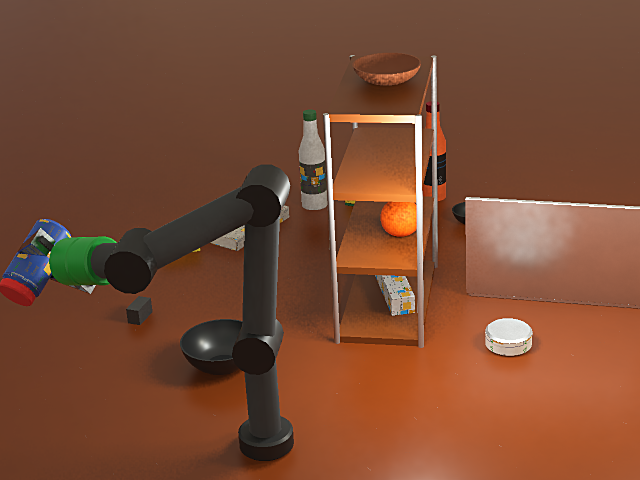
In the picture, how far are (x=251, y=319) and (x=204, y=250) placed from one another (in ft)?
2.626

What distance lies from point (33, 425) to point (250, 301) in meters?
0.505

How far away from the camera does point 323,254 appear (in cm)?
256.0

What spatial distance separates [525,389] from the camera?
2.071 m

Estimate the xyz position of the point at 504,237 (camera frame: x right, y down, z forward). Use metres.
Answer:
(0.352, -0.005, 2.275)

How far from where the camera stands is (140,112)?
11.143ft

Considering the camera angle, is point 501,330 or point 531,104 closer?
point 501,330

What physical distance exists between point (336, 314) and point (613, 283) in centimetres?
53.7

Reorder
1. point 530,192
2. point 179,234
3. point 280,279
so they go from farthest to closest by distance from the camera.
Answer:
1. point 530,192
2. point 280,279
3. point 179,234

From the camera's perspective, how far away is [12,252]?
2642 mm

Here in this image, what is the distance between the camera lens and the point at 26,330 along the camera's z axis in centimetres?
233.5

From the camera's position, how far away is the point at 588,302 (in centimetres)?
231.2

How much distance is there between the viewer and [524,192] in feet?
9.156

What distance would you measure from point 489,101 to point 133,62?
1.184 m

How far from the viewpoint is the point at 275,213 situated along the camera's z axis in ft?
5.648

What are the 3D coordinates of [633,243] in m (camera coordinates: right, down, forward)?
(0.584, 0.007, 2.217)

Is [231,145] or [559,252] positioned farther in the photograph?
[231,145]
